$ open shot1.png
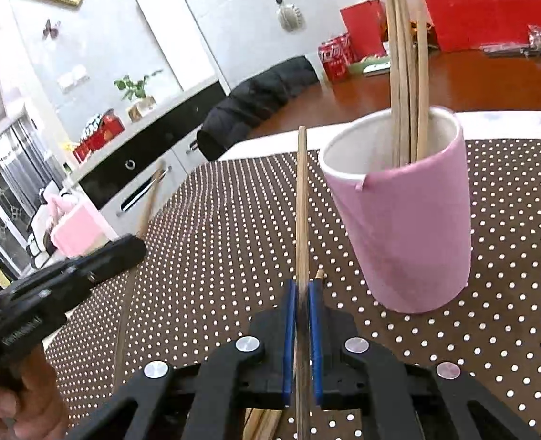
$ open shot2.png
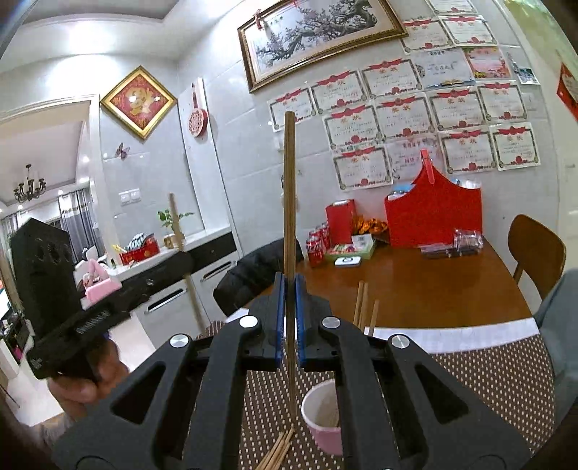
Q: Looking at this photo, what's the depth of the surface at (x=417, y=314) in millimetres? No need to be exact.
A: 431 mm
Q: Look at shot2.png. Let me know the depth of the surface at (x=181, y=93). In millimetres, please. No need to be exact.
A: 1480 mm
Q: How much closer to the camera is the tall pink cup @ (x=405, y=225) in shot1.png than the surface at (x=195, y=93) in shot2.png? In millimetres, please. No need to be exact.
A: 1271 mm
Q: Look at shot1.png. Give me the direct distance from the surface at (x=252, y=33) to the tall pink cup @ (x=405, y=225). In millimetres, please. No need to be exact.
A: 1320 mm
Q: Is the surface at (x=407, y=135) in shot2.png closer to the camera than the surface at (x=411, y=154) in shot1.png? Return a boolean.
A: False
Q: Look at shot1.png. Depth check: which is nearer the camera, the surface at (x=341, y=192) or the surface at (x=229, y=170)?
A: The surface at (x=341, y=192)
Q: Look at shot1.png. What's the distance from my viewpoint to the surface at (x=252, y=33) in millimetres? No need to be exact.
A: 1134 mm
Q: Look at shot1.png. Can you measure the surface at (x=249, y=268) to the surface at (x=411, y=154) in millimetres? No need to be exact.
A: 187 mm
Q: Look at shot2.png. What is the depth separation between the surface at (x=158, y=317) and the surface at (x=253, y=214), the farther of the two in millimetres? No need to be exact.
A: 451 mm
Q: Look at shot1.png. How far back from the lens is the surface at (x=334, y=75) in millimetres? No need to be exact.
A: 736 mm
